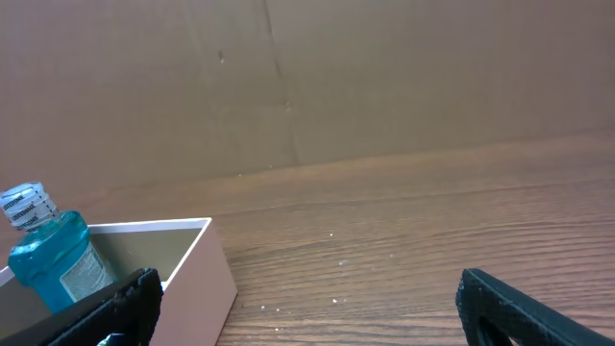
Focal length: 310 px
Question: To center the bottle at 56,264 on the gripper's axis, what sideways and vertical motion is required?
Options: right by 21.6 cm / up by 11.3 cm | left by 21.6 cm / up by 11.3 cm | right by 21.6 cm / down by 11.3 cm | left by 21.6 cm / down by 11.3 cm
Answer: left by 21.6 cm / down by 11.3 cm

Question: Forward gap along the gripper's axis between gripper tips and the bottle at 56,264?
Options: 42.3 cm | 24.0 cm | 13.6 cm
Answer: 13.6 cm

